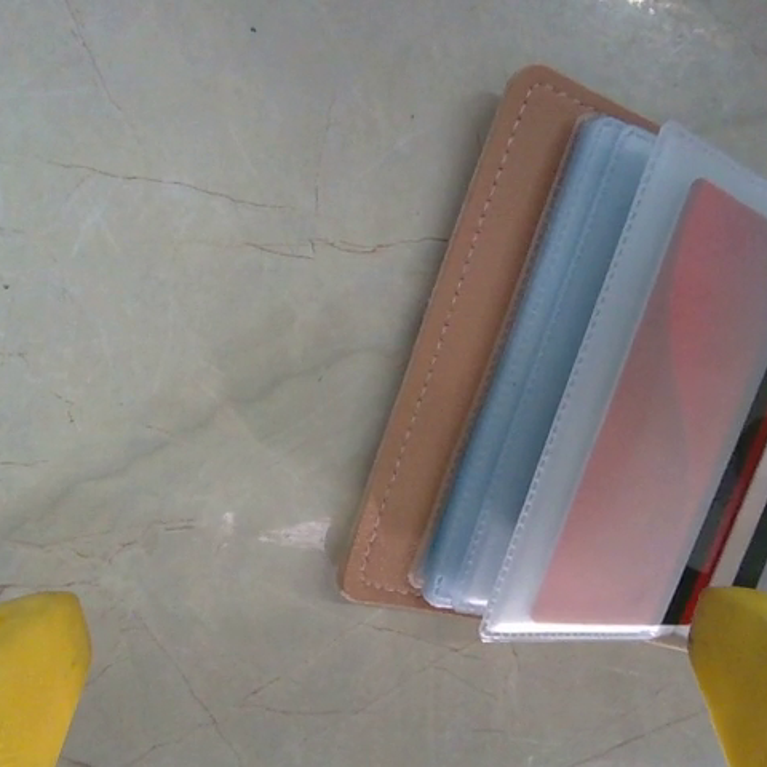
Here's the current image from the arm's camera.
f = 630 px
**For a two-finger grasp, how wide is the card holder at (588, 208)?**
1.3 cm

